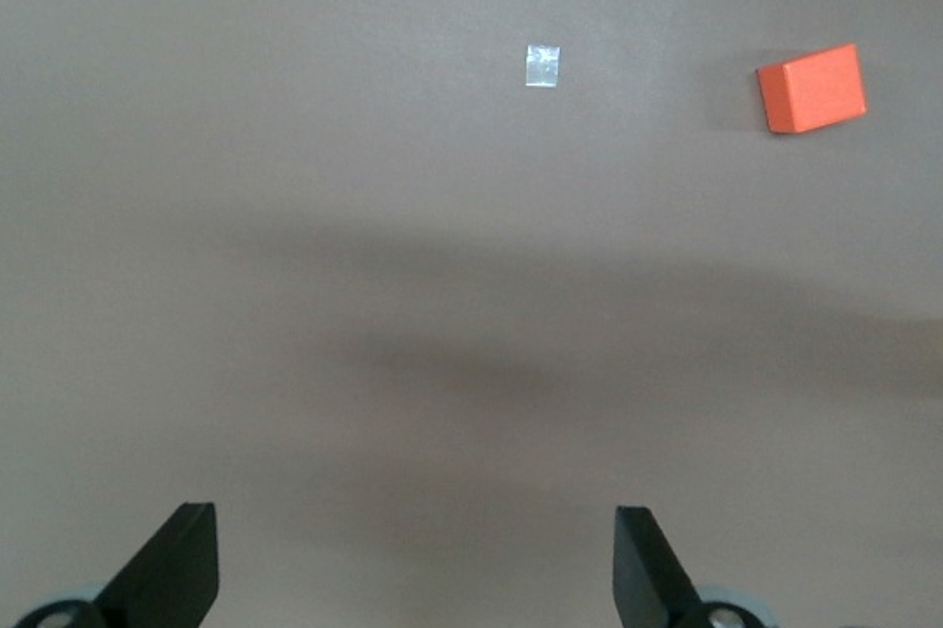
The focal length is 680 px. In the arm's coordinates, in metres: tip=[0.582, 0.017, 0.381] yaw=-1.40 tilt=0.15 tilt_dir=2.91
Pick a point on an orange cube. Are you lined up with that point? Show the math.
Orange cube: at (813, 91)
Where the gripper would land: (476, 233)
Gap right in the image: about 0.236 m
Gap up in the image: about 0.107 m
Image right, in the arm's axes = (cos(yaw), sin(yaw)) = (cos(-1.40), sin(-1.40)) = (0.170, -0.985)
Image up, in the arm's axes = (-sin(yaw), cos(yaw)) = (0.985, 0.170)
Move = gap right * image right + gap up * image up = 0.236 * (0.170, -0.985) + 0.107 * (0.985, 0.170) = (0.146, -0.214) m
Target = tip + move = (0.582, 0.017) + (0.146, -0.214) = (0.728, -0.197) m
Length of the move = sqrt(0.146^2 + (-0.214)^2) = 0.259 m
Lined up (within 0.02 m)? 0.259 >= 0.02, so no
